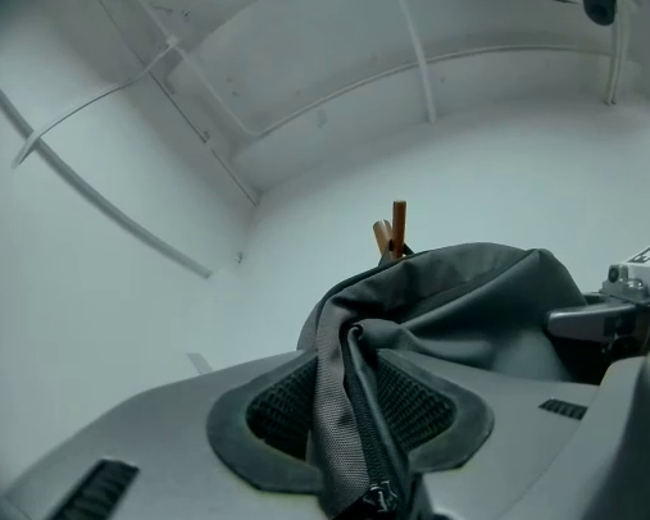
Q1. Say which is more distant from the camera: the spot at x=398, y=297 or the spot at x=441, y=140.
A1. The spot at x=441, y=140.

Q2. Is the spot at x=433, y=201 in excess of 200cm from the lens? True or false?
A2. False.

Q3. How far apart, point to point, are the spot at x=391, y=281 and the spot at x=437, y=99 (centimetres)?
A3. About 181.0cm.

